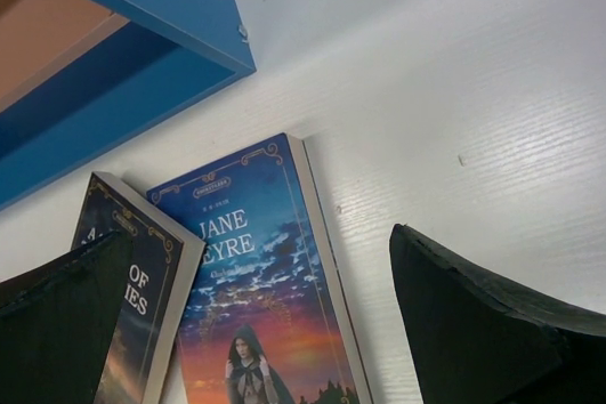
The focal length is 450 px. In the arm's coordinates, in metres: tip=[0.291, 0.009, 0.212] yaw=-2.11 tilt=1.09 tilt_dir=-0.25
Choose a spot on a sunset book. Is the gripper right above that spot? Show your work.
Sunset book: at (274, 371)
Spot straight below the gripper: (396, 239)
Error right in the image ≈ -0.082 m
Error up in the image ≈ -0.089 m
Image right, in the arm's axes = (cos(yaw), sin(yaw)) = (cos(-2.11), sin(-2.11)) = (-0.513, -0.858)
Image up, in the arm's axes = (-sin(yaw), cos(yaw)) = (0.858, -0.513)
Move = error right × image right + error up × image up = -0.082 × (-0.513, -0.858) + (-0.089) × (0.858, -0.513) = (-0.034, 0.116) m
New position = tip + move = (0.291, 0.009) + (-0.034, 0.116) = (0.257, 0.125) m
Distance to move = √((-0.034)² + 0.116²) = 0.121 m
Lined up (within 0.02 m)? 0.121 ≥ 0.02, so no
